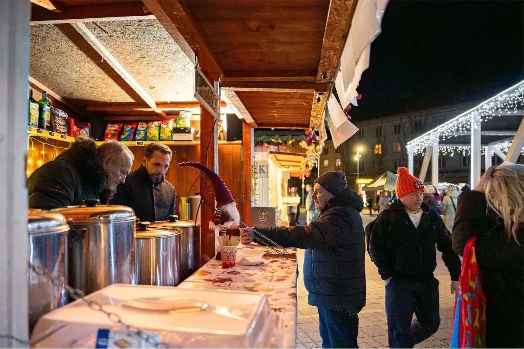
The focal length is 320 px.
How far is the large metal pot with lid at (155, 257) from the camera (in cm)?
198.2
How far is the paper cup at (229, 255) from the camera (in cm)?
269.5
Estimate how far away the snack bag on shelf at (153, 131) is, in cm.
643.0
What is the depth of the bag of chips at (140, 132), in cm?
644.5
